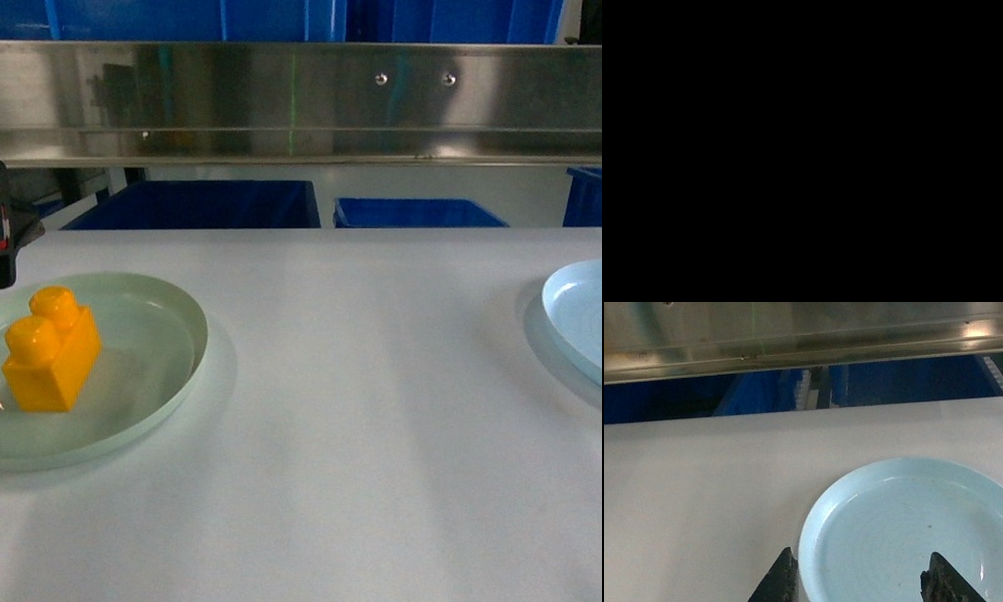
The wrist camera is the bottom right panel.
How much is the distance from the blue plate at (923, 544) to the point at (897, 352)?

They're about 6.9in apart.

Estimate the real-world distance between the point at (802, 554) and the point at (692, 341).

It's about 8.7in.

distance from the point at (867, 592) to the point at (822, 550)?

Straight line: 2.0in.

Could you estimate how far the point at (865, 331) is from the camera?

Roughly 14.7in.

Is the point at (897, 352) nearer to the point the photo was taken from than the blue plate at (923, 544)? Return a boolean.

False

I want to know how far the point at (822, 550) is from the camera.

I'd say 13.3in.

